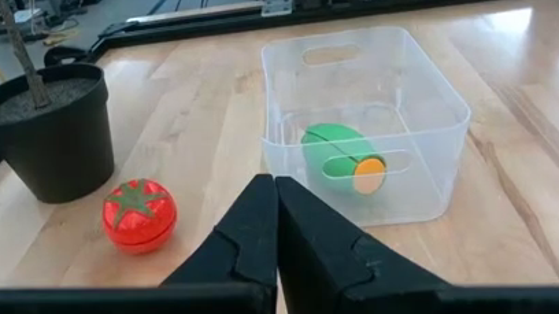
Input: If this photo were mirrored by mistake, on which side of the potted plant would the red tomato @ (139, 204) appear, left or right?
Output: left
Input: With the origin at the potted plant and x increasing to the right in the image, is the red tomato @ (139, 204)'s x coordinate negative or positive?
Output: positive
